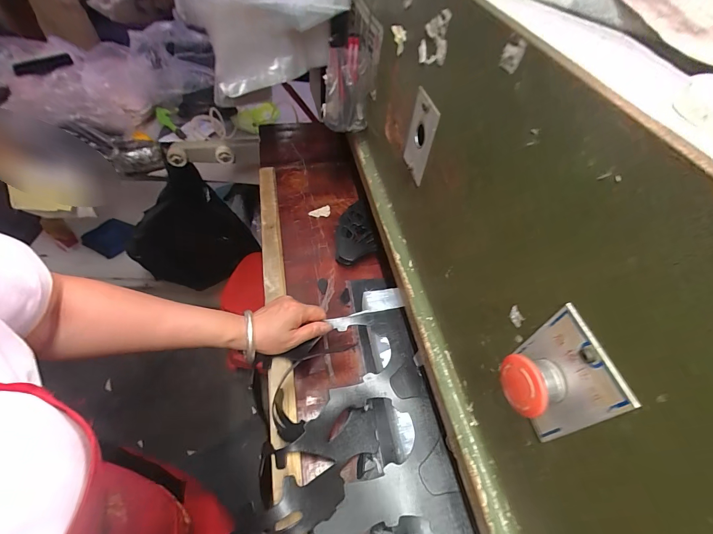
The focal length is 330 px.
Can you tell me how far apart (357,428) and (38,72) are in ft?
4.234

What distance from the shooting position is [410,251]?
1.506 ft

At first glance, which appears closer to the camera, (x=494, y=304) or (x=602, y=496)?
(x=602, y=496)

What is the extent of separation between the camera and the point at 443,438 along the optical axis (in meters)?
0.373

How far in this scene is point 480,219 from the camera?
0.924ft

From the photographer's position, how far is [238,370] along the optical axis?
4.288ft

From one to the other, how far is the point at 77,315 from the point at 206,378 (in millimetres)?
1060

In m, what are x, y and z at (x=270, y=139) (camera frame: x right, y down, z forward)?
(-0.213, -0.317, 0.822)

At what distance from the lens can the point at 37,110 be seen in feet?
2.787

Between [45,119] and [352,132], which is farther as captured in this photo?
[45,119]

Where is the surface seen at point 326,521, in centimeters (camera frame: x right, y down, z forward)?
(-3.1, 25.5, 33.2)

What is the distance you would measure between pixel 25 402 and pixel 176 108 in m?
1.052

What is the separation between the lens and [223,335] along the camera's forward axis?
40.4 cm

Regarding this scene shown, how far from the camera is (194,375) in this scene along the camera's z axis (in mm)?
1275

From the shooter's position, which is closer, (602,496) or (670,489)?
(670,489)

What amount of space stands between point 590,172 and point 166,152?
84.9cm

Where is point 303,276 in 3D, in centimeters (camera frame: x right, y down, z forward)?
(-9.0, 1.7, 56.2)

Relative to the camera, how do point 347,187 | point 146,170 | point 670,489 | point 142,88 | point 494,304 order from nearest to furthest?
1. point 670,489
2. point 494,304
3. point 347,187
4. point 146,170
5. point 142,88

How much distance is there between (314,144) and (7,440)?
0.755 metres

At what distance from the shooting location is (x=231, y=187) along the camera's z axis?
133.7cm

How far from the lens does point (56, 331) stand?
33.0cm

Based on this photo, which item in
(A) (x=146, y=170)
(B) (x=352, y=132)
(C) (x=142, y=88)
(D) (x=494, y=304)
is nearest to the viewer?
(D) (x=494, y=304)

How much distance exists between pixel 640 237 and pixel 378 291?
13.93 inches
